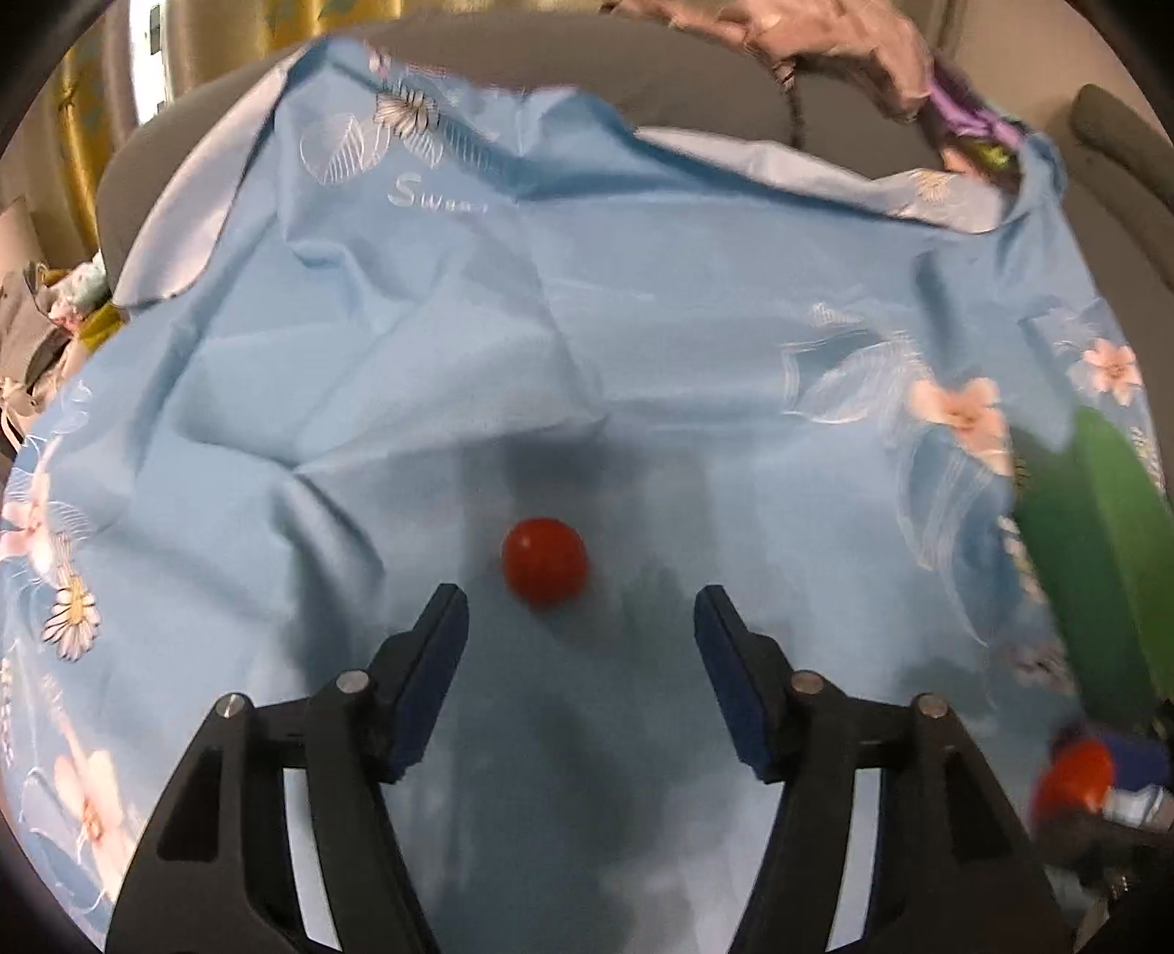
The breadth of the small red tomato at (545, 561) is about 2.7 centimeters.
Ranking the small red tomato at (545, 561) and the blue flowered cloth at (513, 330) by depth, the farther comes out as the blue flowered cloth.
